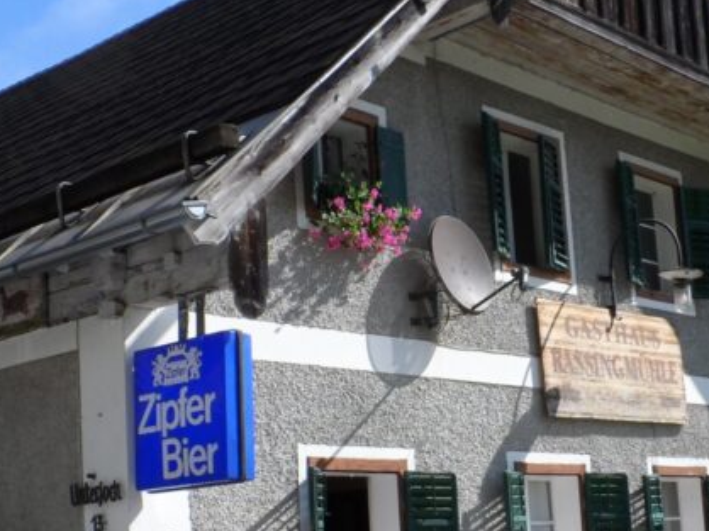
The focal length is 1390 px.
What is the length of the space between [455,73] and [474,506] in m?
3.04

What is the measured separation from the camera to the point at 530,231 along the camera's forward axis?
1037 cm

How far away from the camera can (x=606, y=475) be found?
9.89 m

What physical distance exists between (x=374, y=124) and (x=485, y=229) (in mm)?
1192

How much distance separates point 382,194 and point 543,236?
1753 millimetres

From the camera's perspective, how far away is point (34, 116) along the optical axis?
39.5 feet

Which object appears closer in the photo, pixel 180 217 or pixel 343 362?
pixel 180 217

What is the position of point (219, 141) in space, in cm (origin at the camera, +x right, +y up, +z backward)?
(-64, 58, -673)

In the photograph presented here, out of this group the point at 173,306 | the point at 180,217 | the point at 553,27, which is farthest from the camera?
the point at 553,27

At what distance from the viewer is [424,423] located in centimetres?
878

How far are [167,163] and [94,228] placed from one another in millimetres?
536

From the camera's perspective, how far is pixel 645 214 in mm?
11397

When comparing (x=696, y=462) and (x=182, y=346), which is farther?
(x=696, y=462)

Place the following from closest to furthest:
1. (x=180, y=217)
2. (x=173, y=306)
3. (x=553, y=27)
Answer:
1. (x=180, y=217)
2. (x=173, y=306)
3. (x=553, y=27)

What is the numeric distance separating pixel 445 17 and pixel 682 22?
2437 mm

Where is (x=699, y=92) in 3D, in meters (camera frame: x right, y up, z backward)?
(2.70, 1.35, -10.83)

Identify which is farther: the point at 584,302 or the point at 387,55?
the point at 584,302

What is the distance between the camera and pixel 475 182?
9.72 m

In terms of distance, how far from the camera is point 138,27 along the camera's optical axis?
13906mm

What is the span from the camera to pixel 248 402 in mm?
6691

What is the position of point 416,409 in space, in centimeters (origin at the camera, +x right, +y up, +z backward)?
(39, -91, -876)

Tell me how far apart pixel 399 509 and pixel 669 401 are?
10.1 feet

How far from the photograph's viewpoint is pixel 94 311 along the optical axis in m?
7.43
